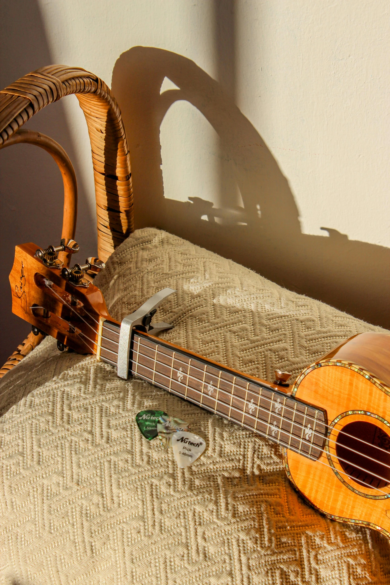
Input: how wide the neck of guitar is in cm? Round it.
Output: 4
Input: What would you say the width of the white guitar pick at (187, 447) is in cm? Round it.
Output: 3
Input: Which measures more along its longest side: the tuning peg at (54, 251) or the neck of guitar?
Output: neck of guitar
